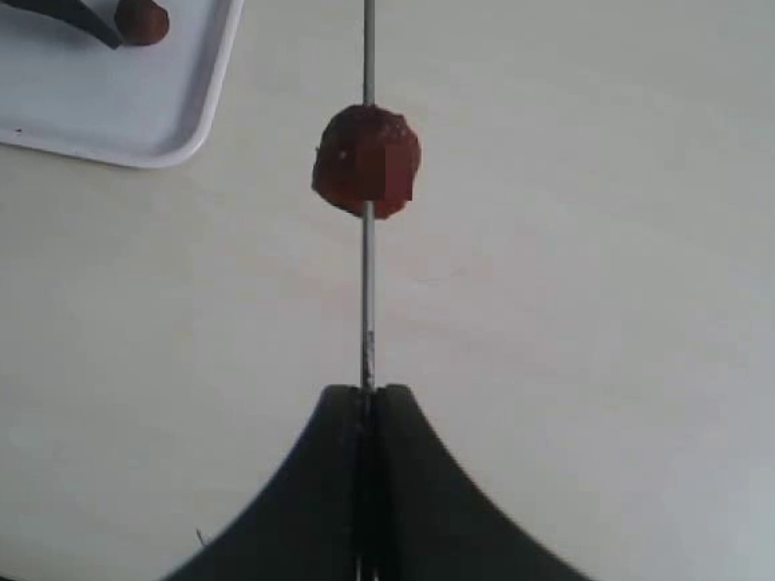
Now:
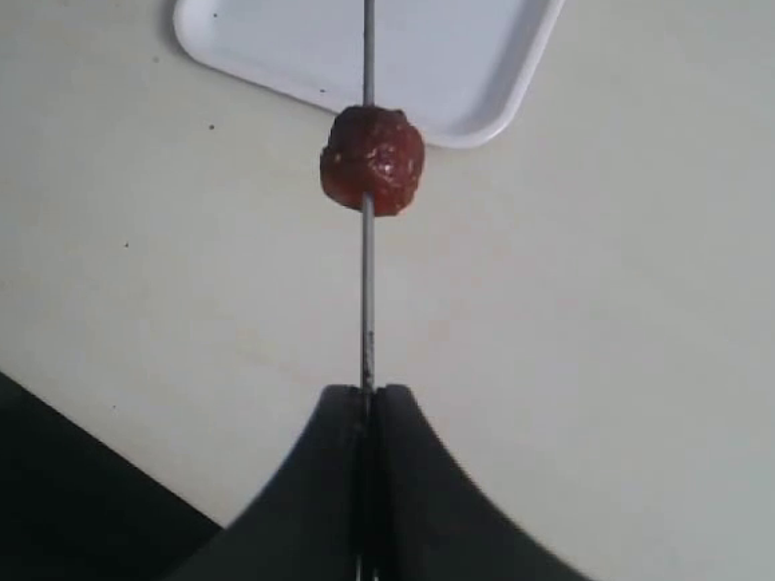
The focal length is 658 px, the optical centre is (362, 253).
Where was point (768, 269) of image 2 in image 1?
[438, 226]
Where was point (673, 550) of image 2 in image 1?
hidden
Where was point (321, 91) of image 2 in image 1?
[18, 131]
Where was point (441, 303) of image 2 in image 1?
[176, 309]
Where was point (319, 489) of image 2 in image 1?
on the gripper
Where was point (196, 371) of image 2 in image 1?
out of view
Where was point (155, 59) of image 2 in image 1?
out of view
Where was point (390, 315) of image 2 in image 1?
[129, 331]
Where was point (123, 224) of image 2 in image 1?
out of view
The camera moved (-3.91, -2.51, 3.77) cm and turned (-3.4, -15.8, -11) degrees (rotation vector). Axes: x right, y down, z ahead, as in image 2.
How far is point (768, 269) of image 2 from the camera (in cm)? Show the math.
Match in image 1: (438, 226)
Lens distortion: small
With the camera's turn undone = (438, 226) rotated by (3.4, 15.8, 11) degrees = (641, 218)
Shift in x = 641 - 768 = -127 px
Pixels from centre = 641 - 362 = 279 px
Depth = (focal length · move right - pixels from centre · move ahead) / shift = (658 · (-3.91) - 279 · 3.77) / (-127) = (-2572.78 - 1051.83) / (-127) = -3624.61 / (-127) = 28.5 cm
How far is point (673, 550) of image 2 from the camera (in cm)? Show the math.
Match in image 1: hidden, so can't triangulate
Estimated depth ≈ 27.7 cm
